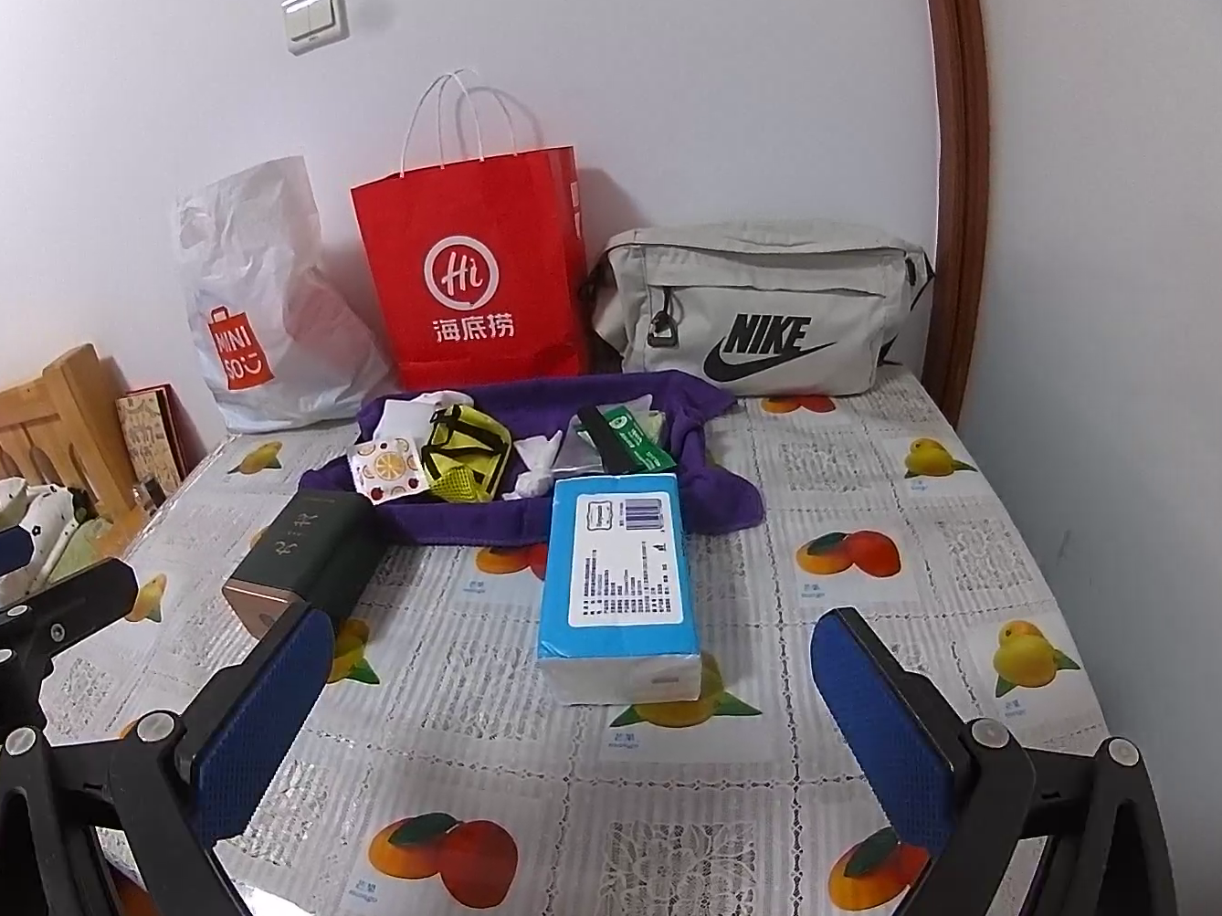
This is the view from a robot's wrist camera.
Q1. Is the blue tissue pack too wide for the fingers, given they open to 180 mm?
A1. no

Q2. Camera-relative depth: does the blue tissue pack move closer or farther to get to the green packet?
A2. farther

Q3. Taking the blue tissue pack as the reference, is the purple cloth at pixel column 721, row 503 farther or closer from the camera's point of view?
A3. farther

